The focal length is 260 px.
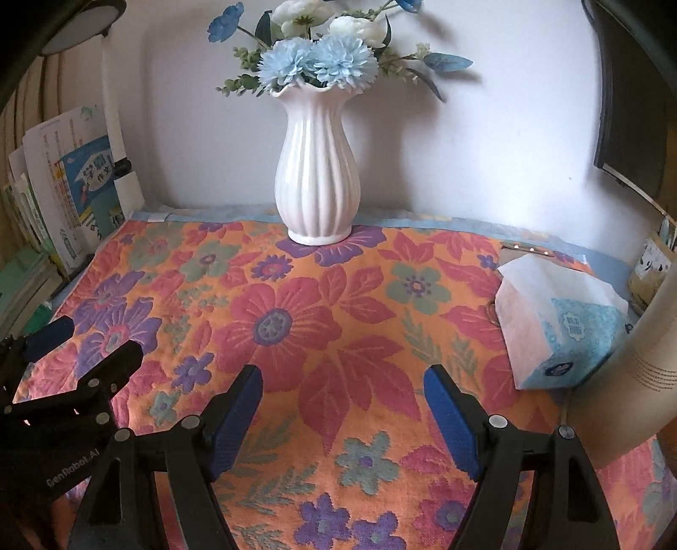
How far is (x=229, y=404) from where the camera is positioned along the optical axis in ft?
0.26

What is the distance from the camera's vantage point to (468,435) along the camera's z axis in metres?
0.07

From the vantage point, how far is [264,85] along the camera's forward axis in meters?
0.17

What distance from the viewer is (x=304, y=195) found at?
234 mm

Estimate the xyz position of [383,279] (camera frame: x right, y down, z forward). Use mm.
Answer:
(38, -19, 235)

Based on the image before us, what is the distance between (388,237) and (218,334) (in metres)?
0.20

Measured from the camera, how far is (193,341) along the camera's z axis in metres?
0.18

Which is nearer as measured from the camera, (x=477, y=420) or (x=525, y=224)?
(x=477, y=420)

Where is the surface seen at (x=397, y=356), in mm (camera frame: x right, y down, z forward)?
(39, 39, 174)

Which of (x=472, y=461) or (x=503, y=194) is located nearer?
(x=472, y=461)

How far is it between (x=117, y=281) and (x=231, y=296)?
0.625 ft

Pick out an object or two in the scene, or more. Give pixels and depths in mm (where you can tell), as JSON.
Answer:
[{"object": "tall pale cup", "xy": [626, 372]}, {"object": "white vase", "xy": [316, 169], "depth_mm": 221}]

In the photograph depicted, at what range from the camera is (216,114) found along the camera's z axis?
0.944 ft

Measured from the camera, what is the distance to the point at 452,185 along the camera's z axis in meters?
0.33

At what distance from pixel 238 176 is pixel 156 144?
19.3 cm

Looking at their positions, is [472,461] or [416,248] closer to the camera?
[472,461]

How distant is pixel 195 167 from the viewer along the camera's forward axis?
352 mm

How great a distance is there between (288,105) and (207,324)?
21.1 centimetres
